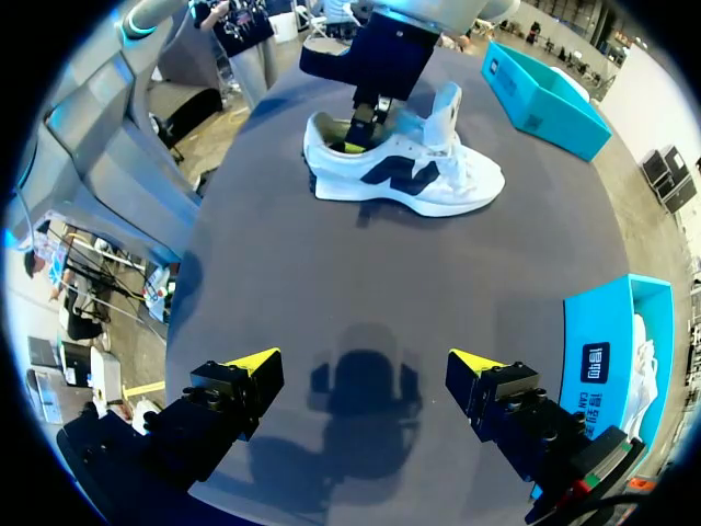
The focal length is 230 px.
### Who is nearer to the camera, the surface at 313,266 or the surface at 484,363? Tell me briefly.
Should be the surface at 484,363.

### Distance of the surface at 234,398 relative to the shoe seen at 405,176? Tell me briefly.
Around 279 millimetres.

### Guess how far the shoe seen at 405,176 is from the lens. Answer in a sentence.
That's 269 millimetres.

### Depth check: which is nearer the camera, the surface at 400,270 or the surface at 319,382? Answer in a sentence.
It looks like the surface at 319,382 is nearer.

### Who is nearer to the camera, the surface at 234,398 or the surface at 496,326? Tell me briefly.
the surface at 234,398

